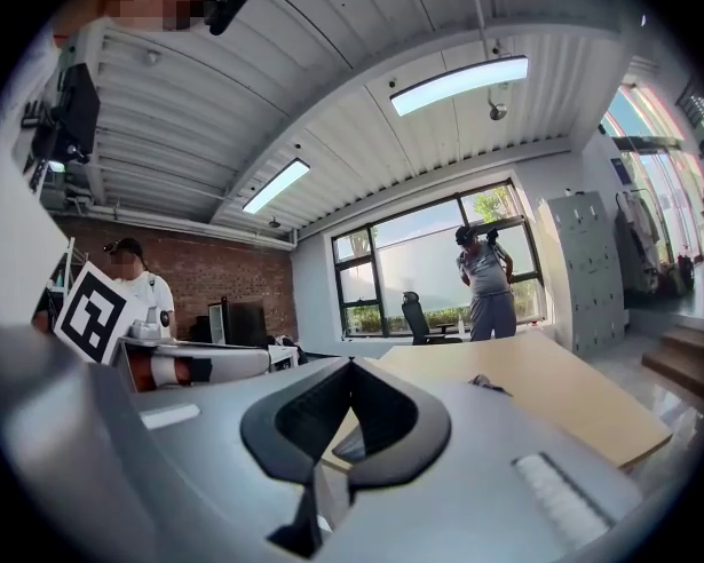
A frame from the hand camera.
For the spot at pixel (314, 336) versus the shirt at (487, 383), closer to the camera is the shirt at (487, 383).
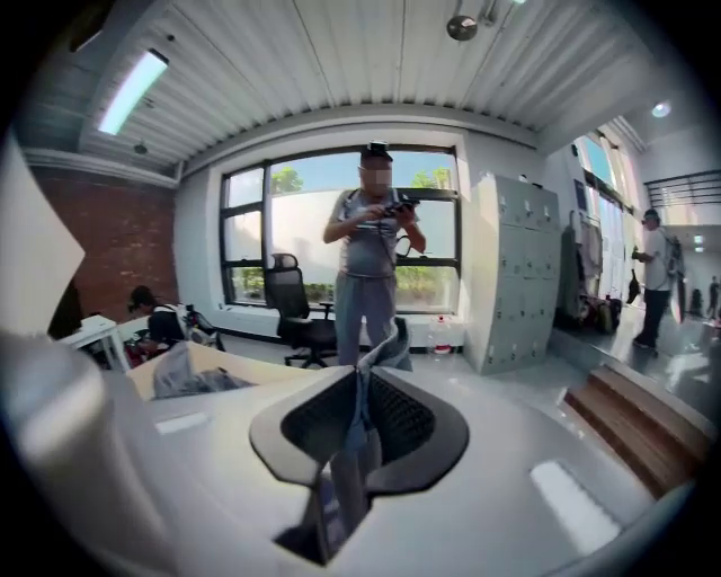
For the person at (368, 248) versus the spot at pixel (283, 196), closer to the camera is the person at (368, 248).
